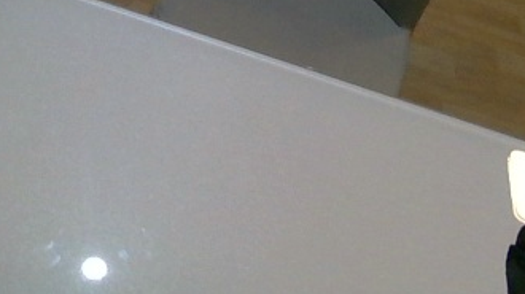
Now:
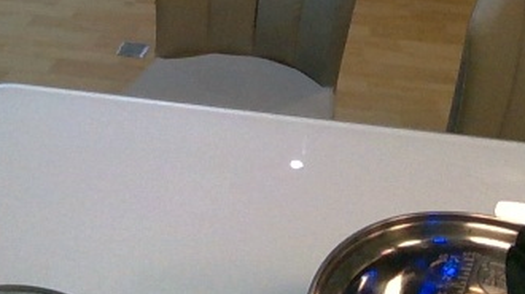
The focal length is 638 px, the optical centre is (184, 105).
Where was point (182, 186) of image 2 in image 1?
[258, 184]
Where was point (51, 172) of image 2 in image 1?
[87, 130]
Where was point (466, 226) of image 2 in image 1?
out of view
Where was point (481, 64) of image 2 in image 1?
out of view
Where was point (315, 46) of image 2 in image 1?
out of view
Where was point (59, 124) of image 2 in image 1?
[104, 56]
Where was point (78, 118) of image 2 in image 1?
[129, 51]
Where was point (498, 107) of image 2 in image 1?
out of view
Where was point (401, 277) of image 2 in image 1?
out of view
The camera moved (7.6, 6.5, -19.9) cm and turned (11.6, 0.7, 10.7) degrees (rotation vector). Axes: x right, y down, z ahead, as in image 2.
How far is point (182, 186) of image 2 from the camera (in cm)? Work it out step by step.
Match in image 1: (258, 184)
Lens distortion: small
Corrected for the turn = (258, 184) rotated by (-11.6, -0.7, -10.7) degrees = (280, 304)
Disparity in y = 304 - 186 = 118 px
Pixels from centre = 304 - 105 = 199 px
Depth = (focal length * move down - pixels from centre * move ahead) / disparity = (638 * 6.5 - 199 * (-19.9)) / 118 = (4147 - (-3960.1)) / 118 = 8107.1 / 118 = 68.7 cm
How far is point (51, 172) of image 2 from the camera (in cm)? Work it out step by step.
Match in image 1: (87, 130)
Lens distortion: small
Corrected for the turn = (87, 130) rotated by (-11.6, -0.7, -10.7) degrees = (95, 281)
Disparity in y = 281 - 172 = 109 px
Pixels from centre = 281 - 105 = 176 px
Depth = (focal length * move down - pixels from centre * move ahead) / disparity = (638 * 6.5 - 176 * (-19.9)) / 109 = (4147 - (-3502.4)) / 109 = 7649.4 / 109 = 70.2 cm
